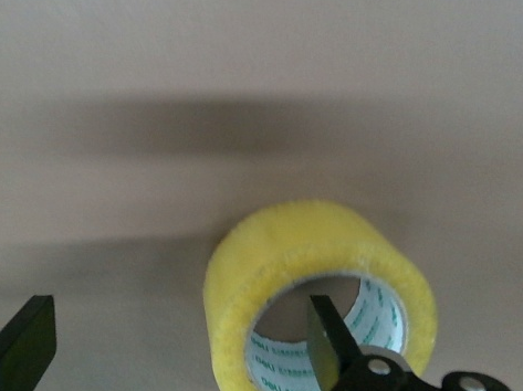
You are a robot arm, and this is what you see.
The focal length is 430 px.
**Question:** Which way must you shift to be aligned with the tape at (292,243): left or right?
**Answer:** right

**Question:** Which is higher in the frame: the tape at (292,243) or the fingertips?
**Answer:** the tape at (292,243)

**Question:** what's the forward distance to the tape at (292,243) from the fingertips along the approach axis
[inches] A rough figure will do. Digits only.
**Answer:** 1

